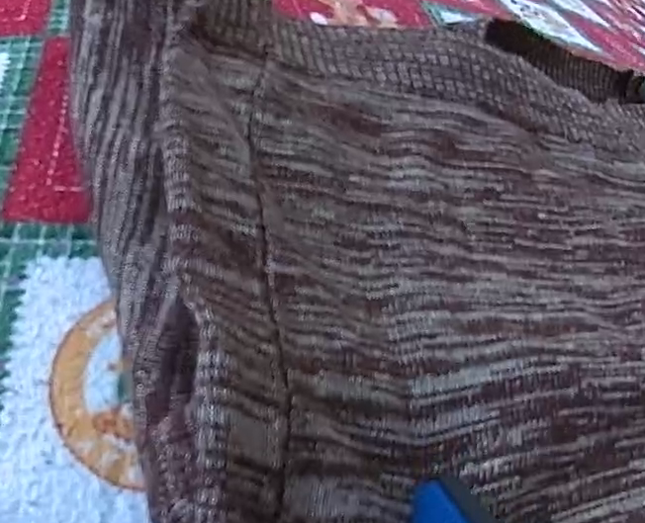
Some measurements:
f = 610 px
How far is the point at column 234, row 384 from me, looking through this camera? It's roughly 4.1 inches from the lens.
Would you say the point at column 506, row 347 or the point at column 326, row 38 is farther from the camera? That's the point at column 326, row 38.
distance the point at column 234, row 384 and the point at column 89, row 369 Around 1.4 inches.
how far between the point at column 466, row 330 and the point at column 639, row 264 Around 3.9 inches, point to point.
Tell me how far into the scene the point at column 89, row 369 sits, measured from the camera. It's 4.7 inches away.
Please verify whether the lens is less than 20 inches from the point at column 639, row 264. Yep
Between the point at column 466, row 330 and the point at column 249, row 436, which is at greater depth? The point at column 466, row 330 is deeper.
